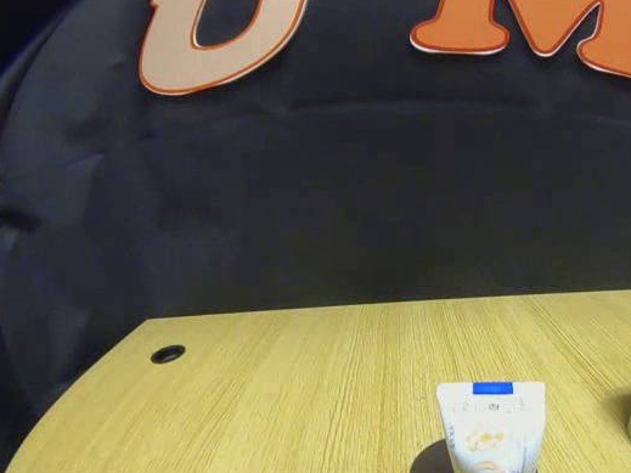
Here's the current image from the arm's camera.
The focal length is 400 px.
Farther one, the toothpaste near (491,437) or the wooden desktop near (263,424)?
I'd go with the wooden desktop.
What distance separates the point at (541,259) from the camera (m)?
It's roughly 0.473 meters from the lens.
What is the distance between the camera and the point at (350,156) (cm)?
Estimated at 49.8 centimeters.
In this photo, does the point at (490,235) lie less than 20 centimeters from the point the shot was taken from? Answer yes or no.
no
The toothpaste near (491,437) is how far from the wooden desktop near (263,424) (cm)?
Around 24.5 centimeters, point to point.
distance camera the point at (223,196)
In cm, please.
Estimated at 55.5 centimeters.
